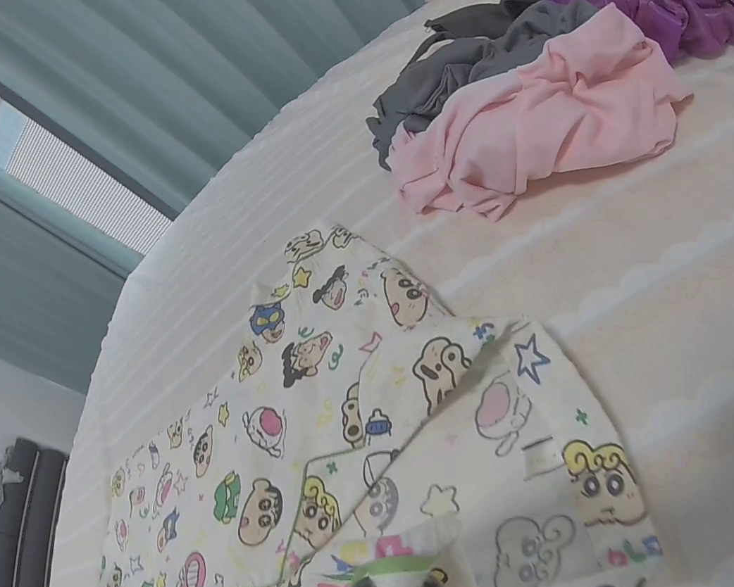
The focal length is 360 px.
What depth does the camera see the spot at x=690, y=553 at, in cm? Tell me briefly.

Seen from the camera, the spot at x=690, y=553 lies at a depth of 9.1 cm.

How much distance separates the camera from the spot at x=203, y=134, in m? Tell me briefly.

In this image, the depth of the spot at x=203, y=134 is roughly 1.431 m.

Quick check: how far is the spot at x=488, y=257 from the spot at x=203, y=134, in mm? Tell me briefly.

Measured point to point, the spot at x=488, y=257 and the spot at x=203, y=134 are 1529 mm apart.

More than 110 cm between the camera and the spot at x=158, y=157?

Yes.

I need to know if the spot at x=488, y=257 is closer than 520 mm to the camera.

Yes.

